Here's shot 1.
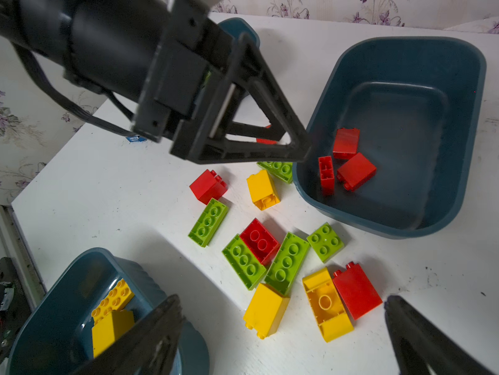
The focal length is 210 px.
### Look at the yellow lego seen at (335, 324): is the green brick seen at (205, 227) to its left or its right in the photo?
left

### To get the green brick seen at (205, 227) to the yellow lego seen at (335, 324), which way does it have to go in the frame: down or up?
down

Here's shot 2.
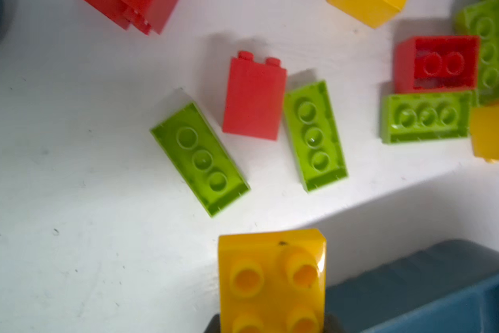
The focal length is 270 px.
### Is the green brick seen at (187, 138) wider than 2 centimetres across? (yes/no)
Yes

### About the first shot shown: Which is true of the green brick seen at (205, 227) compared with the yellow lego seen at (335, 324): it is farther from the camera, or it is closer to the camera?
farther

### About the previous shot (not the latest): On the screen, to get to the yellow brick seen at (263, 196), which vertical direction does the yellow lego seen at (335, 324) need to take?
up

